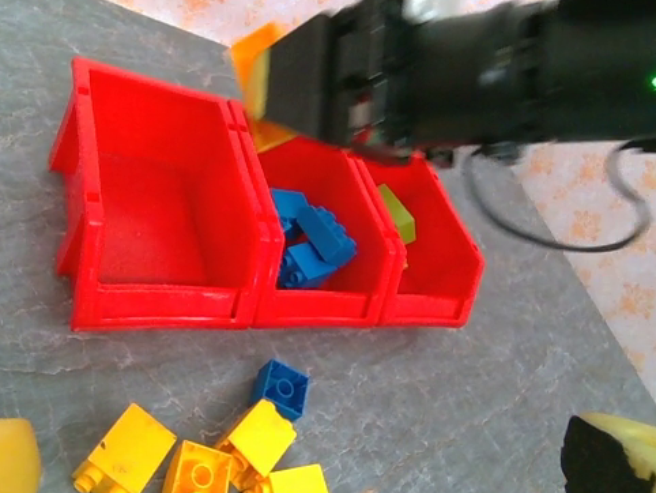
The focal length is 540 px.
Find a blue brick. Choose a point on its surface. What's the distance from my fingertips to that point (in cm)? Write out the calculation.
Where the fingertips would meet: pixel (296, 443), depth: about 9.4 cm
Blue brick: pixel (279, 383), depth: about 36.7 cm
Ahead = object depth - fingertip depth = 36.7 - 9.4 = 27.3 cm
Right of the fingertips: about -0.8 cm
Down from the fingertips: about 6.0 cm
Straight-line distance = sqrt(ahead^2 + right^2 + down^2) = sqrt(27.3^2 + (-0.8)^2 + 6.0^2) = 28.0 cm
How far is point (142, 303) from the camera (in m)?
0.322
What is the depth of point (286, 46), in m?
0.259
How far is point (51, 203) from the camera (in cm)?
37.8
